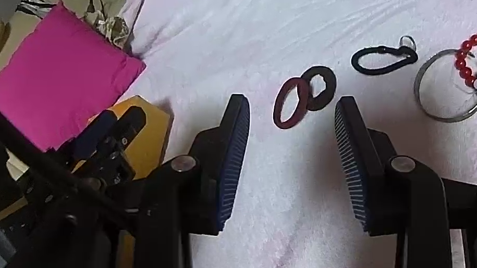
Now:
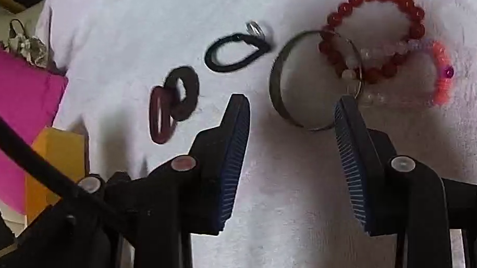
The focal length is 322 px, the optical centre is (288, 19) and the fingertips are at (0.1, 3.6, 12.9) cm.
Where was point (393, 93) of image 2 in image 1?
out of view
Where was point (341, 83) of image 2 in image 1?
[470, 90]
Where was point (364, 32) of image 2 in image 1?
out of view
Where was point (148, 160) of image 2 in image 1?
[262, 142]
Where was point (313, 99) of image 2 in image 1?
[445, 99]
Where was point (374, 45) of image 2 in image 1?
out of view
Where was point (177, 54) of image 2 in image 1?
[313, 56]
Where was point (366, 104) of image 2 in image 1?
out of view
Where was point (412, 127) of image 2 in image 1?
out of view
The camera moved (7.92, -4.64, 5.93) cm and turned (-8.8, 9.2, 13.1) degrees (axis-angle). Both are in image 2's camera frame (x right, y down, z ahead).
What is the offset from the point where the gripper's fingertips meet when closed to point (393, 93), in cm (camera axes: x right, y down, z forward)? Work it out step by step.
Match in image 1: out of view, so can't triangulate
Depth ≈ 16.3 cm
Right of the camera ≈ 5.6 cm
Down from the camera ≈ 4.0 cm
Offset = (right, down, depth) - fingertips = (5.6, 4.0, 16.3) - (0.1, 3.6, 12.9) = (5.5, 0.4, 3.4) cm
Between the fingers? no
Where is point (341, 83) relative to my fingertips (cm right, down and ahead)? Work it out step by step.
Match in image 1: (470, 90)
Lens distortion: noticeable, but triangulation still works here
Without the rotation = (470, 90) rotated by (8.8, -9.2, -13.1) degrees = (410, 3)
Parallax in y = 3 - 83 = -80 px
Pixels from centre = 3 - 19 = -16 px
Depth = (focal length · move down - pixels from centre · move ahead) / parallax = (322 · (-4.64) - (-16) · 5.93) / (-80) = (-1494.08 - (-94.88)) / (-80) = -1399.2 / (-80) = 17.5 cm
Right of the camera = (x - centre x) · depth / focal length = (341 - 288) · 17.5 / 322 = 2.9 cm
Down from the camera = (y - centre y) · depth / focal length = (83 - 19) · 17.5 / 322 = 3.5 cm
Offset = (right, down, depth) - fingertips = (2.9, 3.5, 17.5) - (0.1, 3.6, 12.9) = (2.8, -0.1, 4.6) cm
Between the fingers? no
